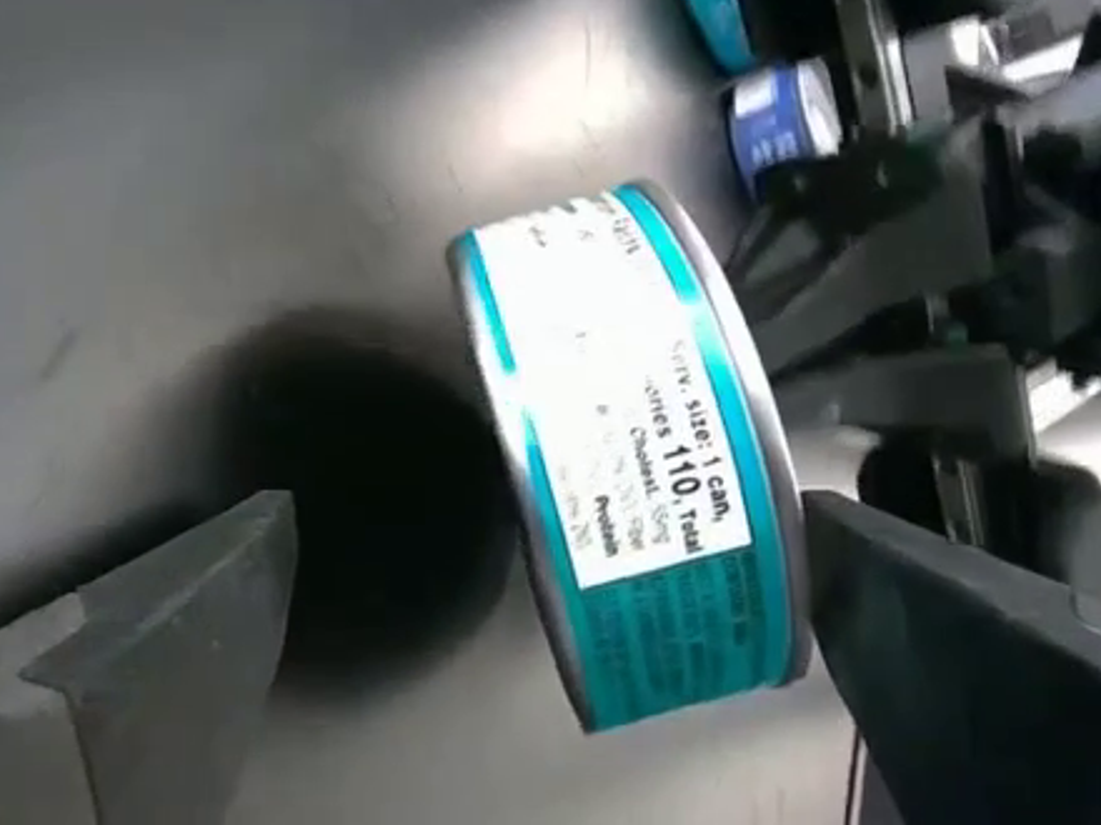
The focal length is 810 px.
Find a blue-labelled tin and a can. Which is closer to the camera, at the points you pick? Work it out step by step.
Blue-labelled tin: at (779, 103), depth ≈ 34.0 cm
Can: at (619, 361), depth ≈ 10.2 cm
Depths: 10.2 < 34.0
Answer: can
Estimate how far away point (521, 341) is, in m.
0.104
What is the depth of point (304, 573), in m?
0.134
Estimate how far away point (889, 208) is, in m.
0.166
